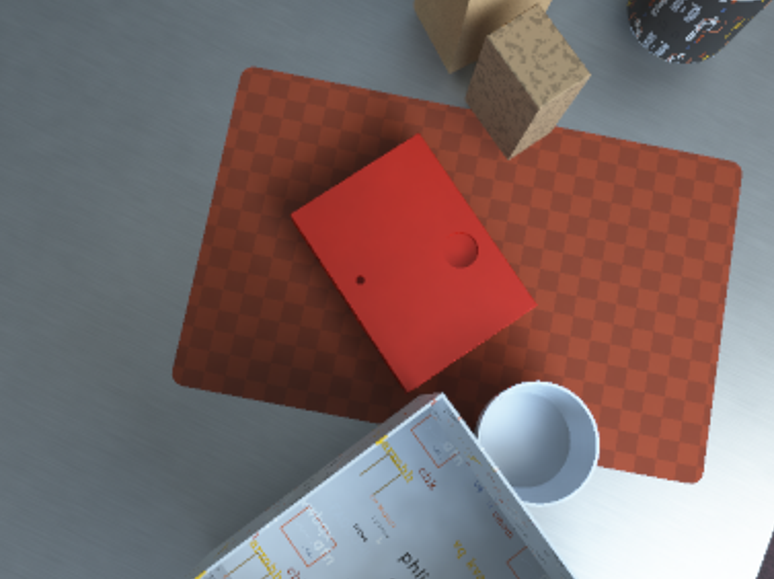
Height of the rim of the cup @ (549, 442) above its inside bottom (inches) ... 1.9
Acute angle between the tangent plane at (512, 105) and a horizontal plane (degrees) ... 90
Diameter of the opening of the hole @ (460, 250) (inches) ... 0.9
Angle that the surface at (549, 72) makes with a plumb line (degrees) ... 90
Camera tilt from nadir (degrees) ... 7
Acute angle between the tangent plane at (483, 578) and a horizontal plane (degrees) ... 0
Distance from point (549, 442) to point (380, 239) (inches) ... 6.4
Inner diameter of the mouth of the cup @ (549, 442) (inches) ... 2.6
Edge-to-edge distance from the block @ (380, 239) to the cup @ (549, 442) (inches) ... 1.2
